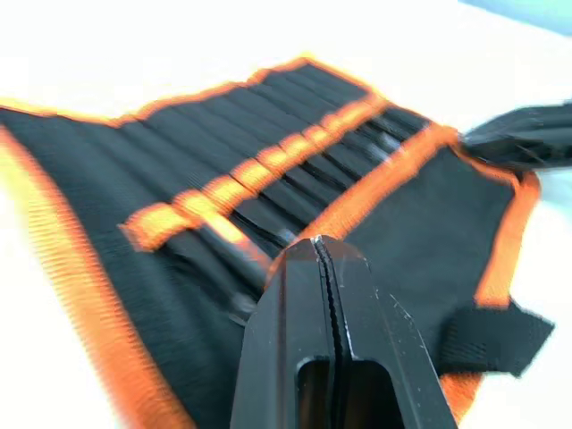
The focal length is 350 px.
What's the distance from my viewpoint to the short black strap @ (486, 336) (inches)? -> 4.6 in.
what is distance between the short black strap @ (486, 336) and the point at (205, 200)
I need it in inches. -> 4.3 in.
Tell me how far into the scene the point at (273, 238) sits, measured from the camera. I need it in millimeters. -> 127 mm.
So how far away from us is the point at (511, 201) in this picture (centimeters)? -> 18.2 cm.
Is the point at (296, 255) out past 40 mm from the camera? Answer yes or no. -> Yes.
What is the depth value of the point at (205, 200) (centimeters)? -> 13.3 cm.
